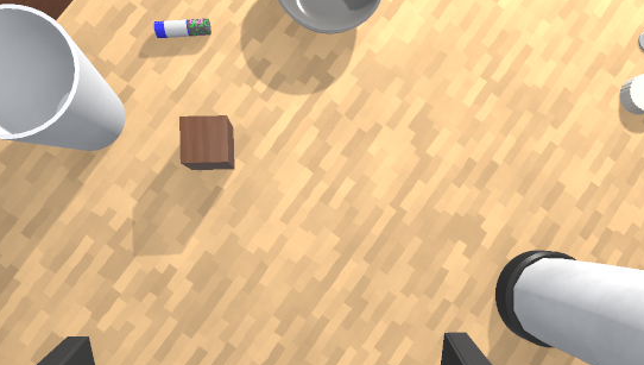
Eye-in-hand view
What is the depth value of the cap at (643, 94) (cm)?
approximately 39.0 centimeters

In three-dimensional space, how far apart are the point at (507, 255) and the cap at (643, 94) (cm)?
approximately 21.2 centimeters

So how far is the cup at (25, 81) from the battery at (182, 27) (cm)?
approximately 13.8 centimeters

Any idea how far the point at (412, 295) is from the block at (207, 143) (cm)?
approximately 23.7 centimeters

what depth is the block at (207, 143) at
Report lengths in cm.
approximately 31.0 centimeters

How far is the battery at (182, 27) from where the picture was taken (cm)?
approximately 34.7 centimeters

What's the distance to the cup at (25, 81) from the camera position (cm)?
approximately 29.7 centimeters

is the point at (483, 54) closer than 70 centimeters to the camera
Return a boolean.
true

